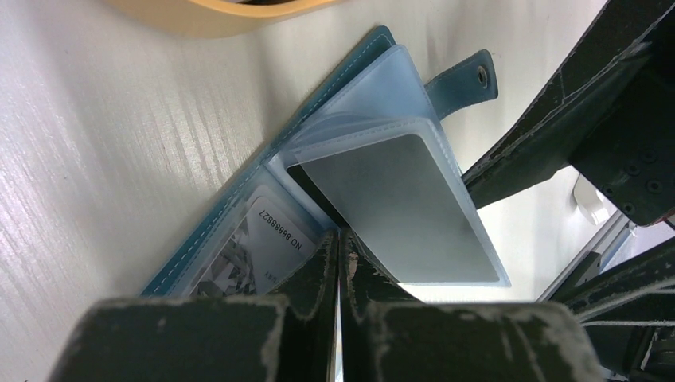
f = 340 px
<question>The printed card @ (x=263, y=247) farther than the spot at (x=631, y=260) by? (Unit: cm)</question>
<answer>2.8</answer>
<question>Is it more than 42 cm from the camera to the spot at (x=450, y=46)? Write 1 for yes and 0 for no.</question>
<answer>0</answer>
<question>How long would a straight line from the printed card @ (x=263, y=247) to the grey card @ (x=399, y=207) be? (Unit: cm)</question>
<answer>5.0</answer>
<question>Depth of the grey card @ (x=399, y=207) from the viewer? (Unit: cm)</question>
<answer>11.9</answer>
